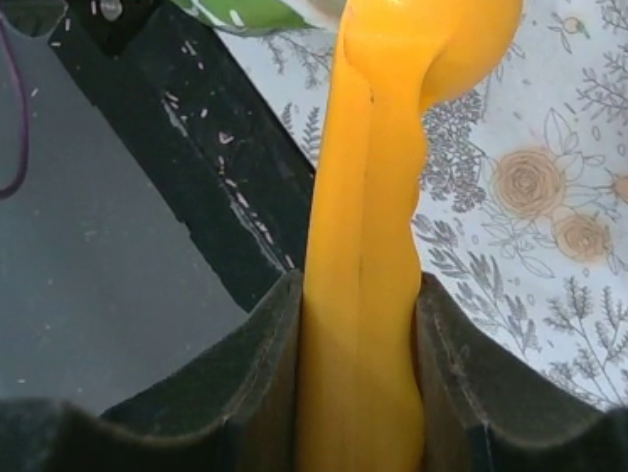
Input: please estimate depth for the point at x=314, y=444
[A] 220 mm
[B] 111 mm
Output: B
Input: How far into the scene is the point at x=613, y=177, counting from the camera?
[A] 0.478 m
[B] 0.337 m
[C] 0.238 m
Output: B
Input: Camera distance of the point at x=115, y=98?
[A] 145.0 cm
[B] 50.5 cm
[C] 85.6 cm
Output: B
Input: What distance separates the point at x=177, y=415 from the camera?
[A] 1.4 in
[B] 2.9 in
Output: B
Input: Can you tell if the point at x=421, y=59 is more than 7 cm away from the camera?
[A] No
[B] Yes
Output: B
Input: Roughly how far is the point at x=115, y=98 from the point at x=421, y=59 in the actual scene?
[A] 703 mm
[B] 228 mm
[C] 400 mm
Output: C
